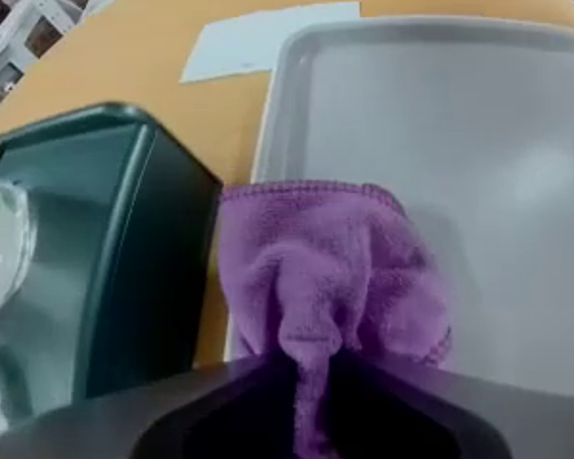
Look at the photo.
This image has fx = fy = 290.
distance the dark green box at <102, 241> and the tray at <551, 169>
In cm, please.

About 21.2 cm

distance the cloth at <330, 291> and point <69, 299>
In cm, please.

About 9.5 cm

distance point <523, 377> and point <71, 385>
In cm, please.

About 17.7 cm

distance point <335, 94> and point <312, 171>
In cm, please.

About 5.4 cm

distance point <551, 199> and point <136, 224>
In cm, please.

About 19.3 cm

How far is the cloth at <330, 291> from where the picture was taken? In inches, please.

About 3.5 in

